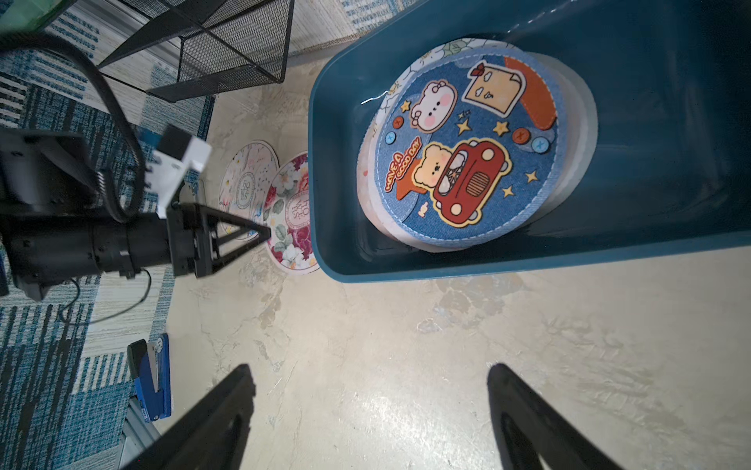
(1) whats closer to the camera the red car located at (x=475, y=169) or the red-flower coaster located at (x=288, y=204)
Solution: the red car
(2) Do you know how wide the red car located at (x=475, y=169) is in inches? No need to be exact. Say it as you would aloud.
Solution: two inches
